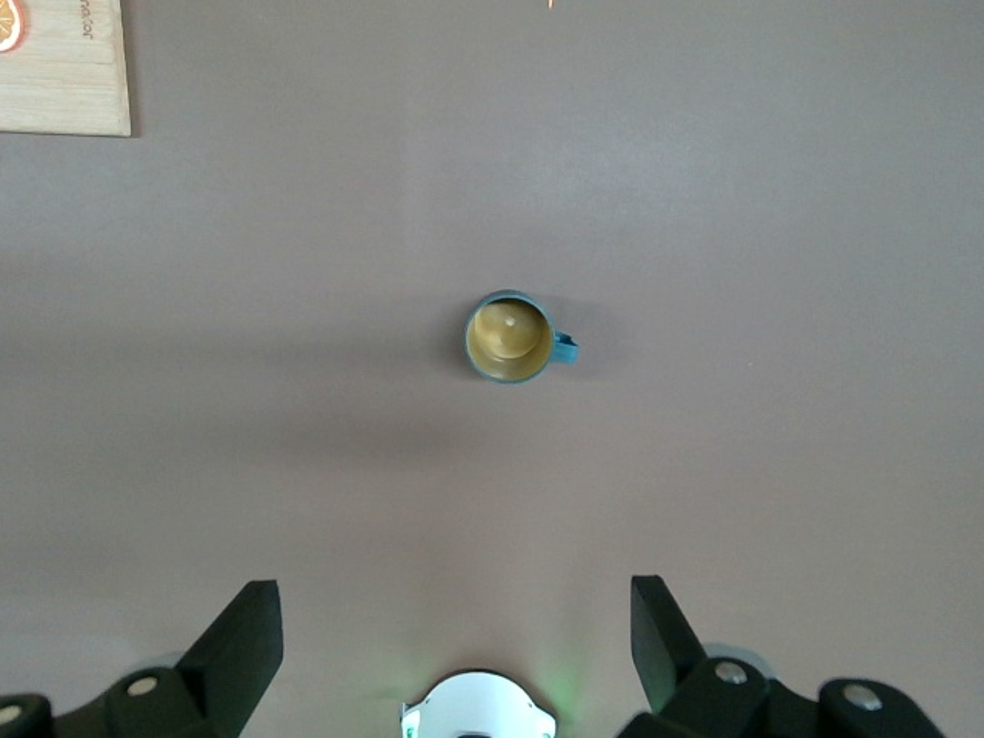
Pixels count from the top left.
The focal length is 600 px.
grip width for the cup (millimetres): 92
